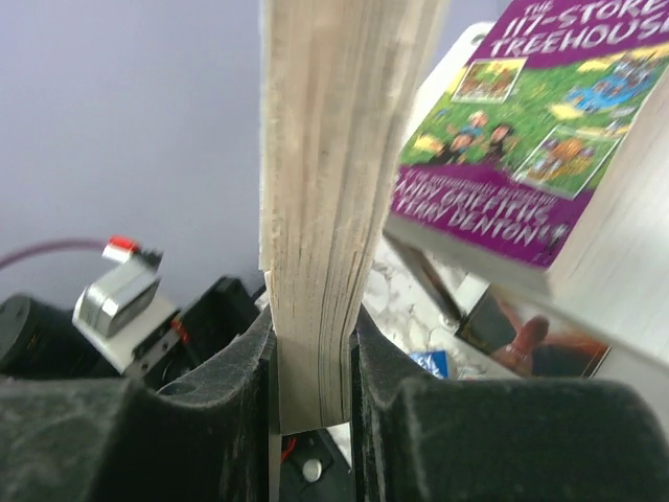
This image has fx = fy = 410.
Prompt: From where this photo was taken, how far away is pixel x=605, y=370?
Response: 16 inches

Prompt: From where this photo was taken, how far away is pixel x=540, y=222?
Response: 8 inches

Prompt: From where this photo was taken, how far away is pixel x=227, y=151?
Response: 26 inches

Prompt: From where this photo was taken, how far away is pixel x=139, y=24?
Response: 20 inches

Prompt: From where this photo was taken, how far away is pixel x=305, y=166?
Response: 3 inches

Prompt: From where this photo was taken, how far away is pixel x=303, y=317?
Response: 4 inches

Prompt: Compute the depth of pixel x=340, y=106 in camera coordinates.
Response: 3 inches

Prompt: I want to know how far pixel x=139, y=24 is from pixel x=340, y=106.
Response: 22 inches

